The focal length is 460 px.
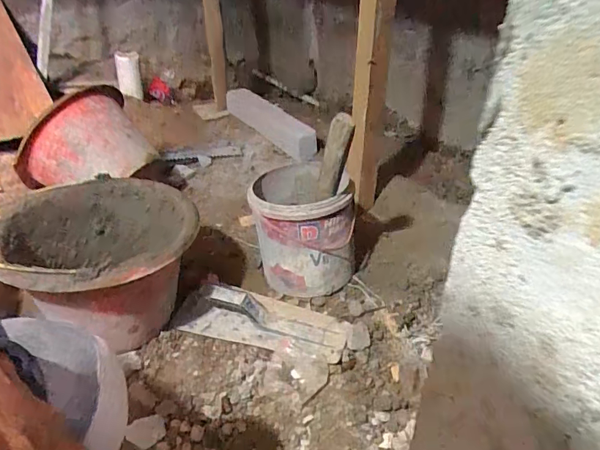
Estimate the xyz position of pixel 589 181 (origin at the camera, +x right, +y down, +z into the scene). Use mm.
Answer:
(74, -11, 118)

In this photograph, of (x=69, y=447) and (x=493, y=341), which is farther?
(x=69, y=447)

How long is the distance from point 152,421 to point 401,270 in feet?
1.665

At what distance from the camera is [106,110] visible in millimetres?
1077

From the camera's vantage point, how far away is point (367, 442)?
0.612 metres

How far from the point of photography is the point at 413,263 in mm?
888

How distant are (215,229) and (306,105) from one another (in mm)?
1314

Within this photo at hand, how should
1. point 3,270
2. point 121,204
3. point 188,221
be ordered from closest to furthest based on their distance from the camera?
point 3,270 → point 188,221 → point 121,204

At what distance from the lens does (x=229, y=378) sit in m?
0.690

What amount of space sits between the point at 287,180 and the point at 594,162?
2.687 feet

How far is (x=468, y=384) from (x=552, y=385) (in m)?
0.041

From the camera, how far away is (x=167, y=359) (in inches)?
28.83

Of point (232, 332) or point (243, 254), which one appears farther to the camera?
point (243, 254)

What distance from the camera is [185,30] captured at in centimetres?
250.0

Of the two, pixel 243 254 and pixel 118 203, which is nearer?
pixel 118 203

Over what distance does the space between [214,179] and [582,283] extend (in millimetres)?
1225

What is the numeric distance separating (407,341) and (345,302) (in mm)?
133

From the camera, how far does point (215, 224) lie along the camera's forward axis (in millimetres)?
1085

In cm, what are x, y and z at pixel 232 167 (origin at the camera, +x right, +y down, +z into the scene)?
(-19.8, -16.9, 134.8)

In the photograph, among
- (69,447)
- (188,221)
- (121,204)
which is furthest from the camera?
(121,204)

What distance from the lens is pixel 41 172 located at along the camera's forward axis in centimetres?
103.6

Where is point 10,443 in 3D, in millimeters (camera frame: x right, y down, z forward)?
(-132, 100, 211)

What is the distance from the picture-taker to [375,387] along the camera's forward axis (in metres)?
0.684
